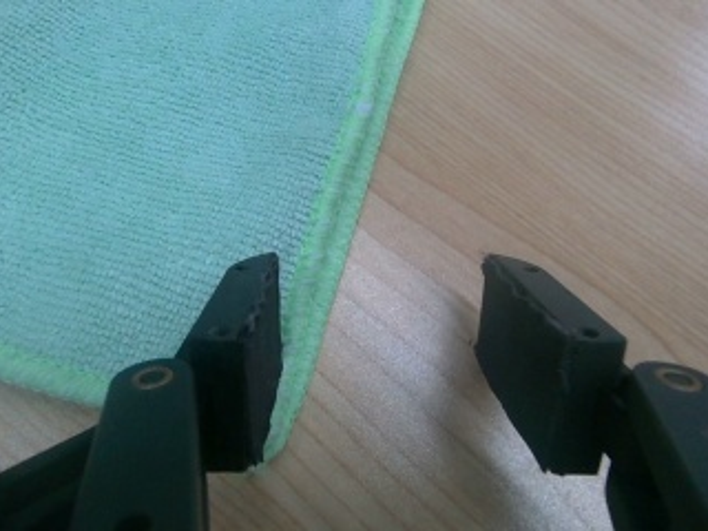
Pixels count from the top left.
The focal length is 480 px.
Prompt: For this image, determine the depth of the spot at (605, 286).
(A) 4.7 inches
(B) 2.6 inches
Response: (A)

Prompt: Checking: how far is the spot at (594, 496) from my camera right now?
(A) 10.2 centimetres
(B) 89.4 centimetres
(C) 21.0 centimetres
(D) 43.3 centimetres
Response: (A)

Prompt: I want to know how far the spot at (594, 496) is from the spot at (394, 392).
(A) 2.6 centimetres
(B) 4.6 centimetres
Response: (B)

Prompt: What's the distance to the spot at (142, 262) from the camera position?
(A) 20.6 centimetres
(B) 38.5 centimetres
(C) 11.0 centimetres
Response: (C)

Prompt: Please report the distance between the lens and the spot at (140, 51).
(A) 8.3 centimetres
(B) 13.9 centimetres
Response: (B)

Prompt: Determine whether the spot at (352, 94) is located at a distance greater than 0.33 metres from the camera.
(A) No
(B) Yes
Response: (A)

